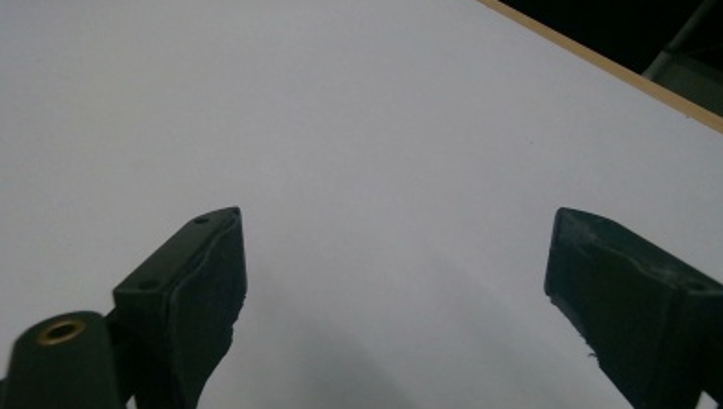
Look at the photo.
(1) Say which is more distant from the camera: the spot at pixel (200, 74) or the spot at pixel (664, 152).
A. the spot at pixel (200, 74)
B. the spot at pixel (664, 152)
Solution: B. the spot at pixel (664, 152)
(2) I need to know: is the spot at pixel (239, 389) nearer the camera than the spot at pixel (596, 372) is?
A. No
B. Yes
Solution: B. Yes
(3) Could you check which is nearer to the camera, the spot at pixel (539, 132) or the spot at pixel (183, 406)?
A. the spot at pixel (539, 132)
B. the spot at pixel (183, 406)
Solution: B. the spot at pixel (183, 406)
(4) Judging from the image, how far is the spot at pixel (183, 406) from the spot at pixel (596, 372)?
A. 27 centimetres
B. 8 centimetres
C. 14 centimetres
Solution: C. 14 centimetres
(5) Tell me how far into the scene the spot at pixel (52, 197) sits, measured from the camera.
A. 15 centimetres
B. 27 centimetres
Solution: A. 15 centimetres
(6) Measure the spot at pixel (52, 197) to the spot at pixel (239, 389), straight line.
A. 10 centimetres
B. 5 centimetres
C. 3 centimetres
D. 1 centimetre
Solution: A. 10 centimetres
